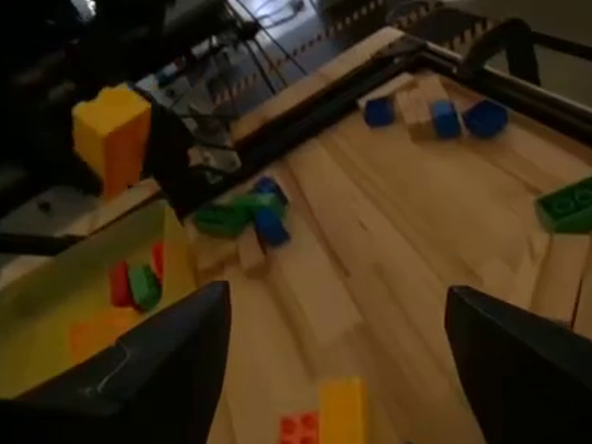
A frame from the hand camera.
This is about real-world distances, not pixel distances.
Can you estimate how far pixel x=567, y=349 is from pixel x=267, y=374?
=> 359 mm
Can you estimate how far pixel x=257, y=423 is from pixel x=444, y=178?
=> 288 mm
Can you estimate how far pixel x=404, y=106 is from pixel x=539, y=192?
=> 201 mm
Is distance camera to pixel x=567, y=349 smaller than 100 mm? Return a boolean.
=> true
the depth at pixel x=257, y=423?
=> 380 mm
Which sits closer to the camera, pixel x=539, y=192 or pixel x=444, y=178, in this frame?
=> pixel x=539, y=192
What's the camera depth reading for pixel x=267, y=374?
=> 408 mm
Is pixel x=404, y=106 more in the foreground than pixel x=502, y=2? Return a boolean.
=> true
